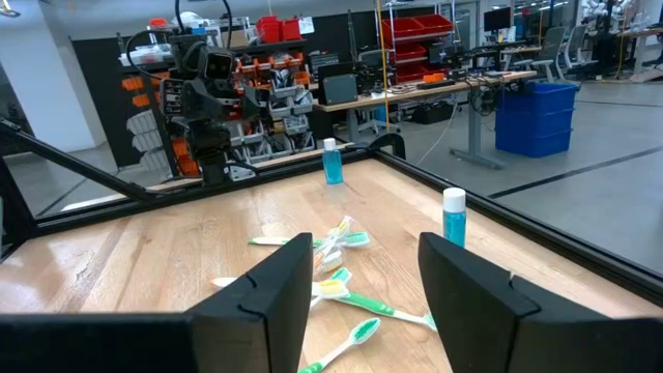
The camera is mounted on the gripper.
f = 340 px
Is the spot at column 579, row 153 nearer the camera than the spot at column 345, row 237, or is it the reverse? The spot at column 345, row 237
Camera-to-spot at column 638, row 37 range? 4.88 meters
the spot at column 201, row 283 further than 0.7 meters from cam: No
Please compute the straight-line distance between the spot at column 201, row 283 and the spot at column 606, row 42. 6.73 meters
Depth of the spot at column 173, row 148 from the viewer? 2.54 meters
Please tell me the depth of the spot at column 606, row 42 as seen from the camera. 5.04 meters
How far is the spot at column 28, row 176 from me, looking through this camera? 4.56 meters
